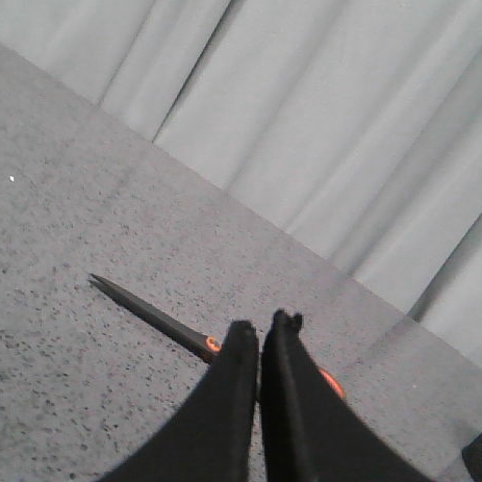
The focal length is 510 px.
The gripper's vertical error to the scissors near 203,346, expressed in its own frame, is 107 mm down.
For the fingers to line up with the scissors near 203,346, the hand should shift 32 mm left.
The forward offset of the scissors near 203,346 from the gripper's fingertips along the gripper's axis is 156 mm.
